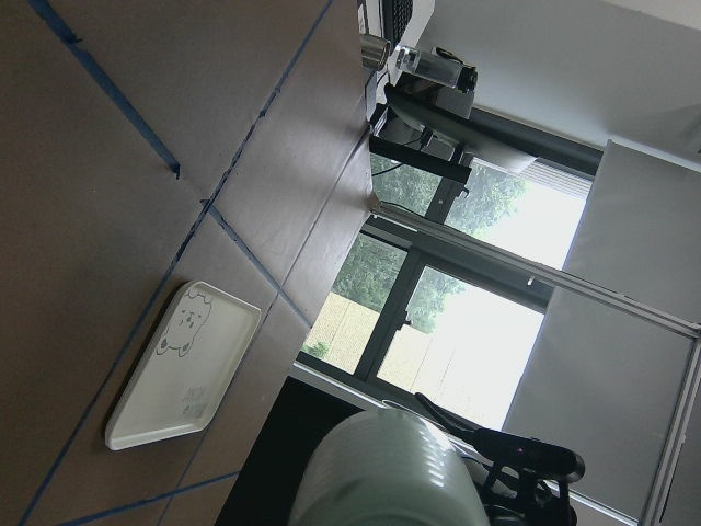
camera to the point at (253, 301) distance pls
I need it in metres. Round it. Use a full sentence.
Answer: The point at (253, 301) lies at roughly 0.87 m from the camera.
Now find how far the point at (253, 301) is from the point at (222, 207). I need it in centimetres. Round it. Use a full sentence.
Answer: Taking depth into account, the point at (222, 207) and the point at (253, 301) are 27 cm apart.
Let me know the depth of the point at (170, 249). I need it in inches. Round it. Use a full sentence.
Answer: Looking through the camera, the point at (170, 249) is about 22 in away.
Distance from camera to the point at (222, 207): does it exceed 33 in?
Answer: no
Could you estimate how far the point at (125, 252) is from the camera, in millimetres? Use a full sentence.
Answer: From the lens, the point at (125, 252) is about 490 mm away.
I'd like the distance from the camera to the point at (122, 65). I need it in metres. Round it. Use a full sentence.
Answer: The camera sees the point at (122, 65) at a depth of 0.39 m.
